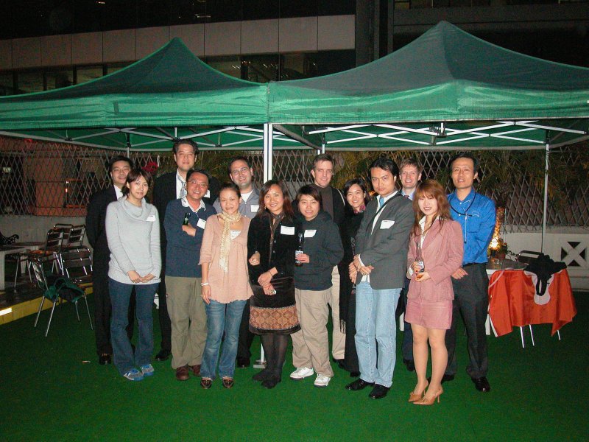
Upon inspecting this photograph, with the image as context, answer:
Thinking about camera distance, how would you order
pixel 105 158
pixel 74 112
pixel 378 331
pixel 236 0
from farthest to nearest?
pixel 236 0, pixel 105 158, pixel 74 112, pixel 378 331

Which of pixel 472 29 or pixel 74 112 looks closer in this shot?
pixel 74 112

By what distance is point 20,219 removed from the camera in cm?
988

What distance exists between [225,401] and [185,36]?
12.5m

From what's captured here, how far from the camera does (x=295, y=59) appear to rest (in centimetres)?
1288

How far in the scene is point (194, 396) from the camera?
317 cm

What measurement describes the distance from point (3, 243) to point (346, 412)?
6.35 m

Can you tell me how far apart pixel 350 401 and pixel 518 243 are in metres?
5.33

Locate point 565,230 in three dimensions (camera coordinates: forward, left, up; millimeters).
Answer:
(7191, -4179, -154)

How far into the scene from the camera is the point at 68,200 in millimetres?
10125

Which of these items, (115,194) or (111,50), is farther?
(111,50)

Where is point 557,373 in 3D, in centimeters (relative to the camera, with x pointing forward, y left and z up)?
(362, -205, -119)

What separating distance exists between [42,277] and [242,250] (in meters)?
2.74

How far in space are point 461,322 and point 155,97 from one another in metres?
4.04

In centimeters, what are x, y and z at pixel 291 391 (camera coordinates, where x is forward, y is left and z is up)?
(326, 2, -119)

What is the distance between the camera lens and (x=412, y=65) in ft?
11.6

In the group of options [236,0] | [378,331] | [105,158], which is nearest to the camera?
[378,331]

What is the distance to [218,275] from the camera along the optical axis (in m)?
3.19

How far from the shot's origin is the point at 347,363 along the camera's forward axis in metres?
3.52

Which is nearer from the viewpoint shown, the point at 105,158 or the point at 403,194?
the point at 403,194

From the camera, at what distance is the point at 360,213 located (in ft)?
11.5

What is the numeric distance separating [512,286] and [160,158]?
729 centimetres

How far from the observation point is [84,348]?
164 inches
